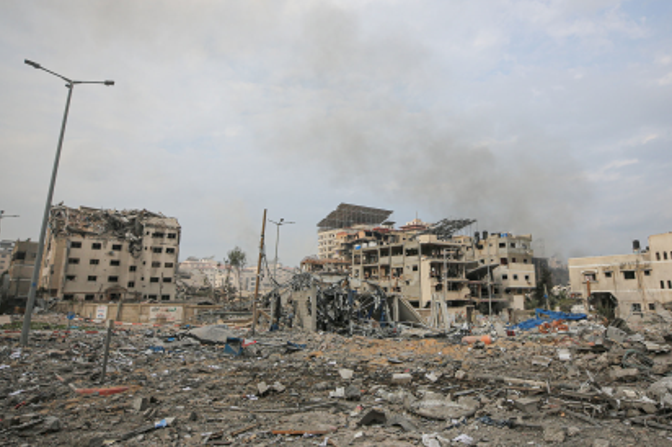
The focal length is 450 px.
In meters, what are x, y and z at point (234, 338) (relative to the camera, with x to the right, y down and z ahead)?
(-3.72, 4.30, 18.34)

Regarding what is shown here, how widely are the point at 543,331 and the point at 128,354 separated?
907 inches

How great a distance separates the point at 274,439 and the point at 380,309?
24.0 metres

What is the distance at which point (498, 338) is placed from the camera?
25070 mm

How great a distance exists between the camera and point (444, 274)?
5104 cm

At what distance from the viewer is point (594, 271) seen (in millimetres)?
54459

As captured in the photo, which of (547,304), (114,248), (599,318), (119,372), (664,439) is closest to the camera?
(664,439)

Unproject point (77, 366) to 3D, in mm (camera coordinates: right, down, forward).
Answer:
(-6893, 3798, 13712)

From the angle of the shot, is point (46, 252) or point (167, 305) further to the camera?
point (46, 252)

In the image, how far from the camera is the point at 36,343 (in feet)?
58.6

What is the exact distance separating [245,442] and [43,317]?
38659 mm

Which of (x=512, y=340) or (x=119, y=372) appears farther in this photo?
(x=512, y=340)

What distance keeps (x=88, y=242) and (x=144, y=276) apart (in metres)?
8.36

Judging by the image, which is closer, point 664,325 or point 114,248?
point 664,325

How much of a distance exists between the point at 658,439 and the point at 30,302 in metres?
17.6

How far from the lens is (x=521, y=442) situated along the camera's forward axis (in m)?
7.24

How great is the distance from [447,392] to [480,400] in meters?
1.36

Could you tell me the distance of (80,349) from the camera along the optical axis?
1680 centimetres

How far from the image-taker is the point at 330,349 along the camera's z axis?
20.2m

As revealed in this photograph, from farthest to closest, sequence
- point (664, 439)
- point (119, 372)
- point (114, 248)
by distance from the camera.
1. point (114, 248)
2. point (119, 372)
3. point (664, 439)

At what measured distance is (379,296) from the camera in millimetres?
31041

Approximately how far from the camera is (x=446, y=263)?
5270cm

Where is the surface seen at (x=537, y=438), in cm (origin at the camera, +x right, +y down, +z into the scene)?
(335, 350, 742)
